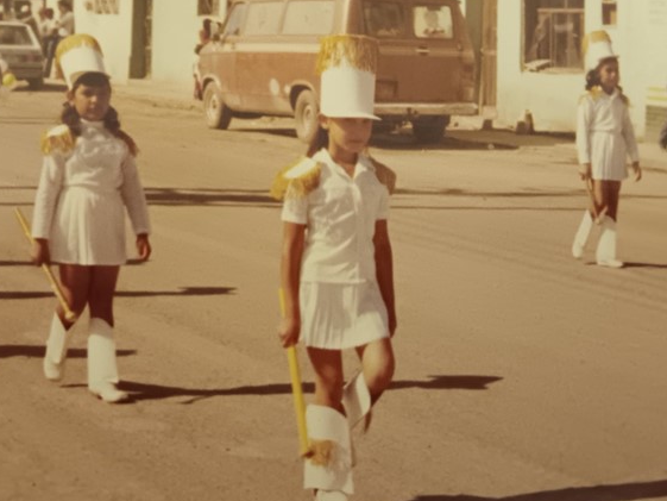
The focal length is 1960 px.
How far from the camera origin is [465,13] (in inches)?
1359

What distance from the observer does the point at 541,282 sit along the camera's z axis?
1398cm

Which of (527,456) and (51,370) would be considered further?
(51,370)

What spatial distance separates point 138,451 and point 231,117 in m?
22.8

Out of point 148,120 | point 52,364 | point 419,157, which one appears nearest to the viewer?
point 52,364

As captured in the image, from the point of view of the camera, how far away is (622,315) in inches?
491

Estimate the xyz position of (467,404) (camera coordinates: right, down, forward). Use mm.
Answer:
(658, 752, 9612)

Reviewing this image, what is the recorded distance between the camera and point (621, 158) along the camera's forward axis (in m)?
15.0

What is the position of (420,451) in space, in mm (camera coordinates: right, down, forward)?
(378, 876, 8544)

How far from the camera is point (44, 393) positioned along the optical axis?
9.82m

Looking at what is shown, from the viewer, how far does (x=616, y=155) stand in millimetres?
14922

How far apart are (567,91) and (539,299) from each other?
18.5 metres

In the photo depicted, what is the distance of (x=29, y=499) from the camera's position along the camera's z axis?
7648mm

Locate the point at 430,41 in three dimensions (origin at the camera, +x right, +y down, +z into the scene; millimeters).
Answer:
(1364, -2928, 27406)

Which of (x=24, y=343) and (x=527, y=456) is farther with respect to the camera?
(x=24, y=343)

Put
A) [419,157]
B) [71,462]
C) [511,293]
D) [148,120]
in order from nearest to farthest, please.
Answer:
[71,462]
[511,293]
[419,157]
[148,120]

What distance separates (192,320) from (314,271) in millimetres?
4750

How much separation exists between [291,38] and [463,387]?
18.2m

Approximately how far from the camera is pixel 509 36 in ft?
109

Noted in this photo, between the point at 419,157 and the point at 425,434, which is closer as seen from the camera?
the point at 425,434

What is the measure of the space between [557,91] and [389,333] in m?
24.4

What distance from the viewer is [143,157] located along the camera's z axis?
2495 centimetres

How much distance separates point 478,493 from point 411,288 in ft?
19.4
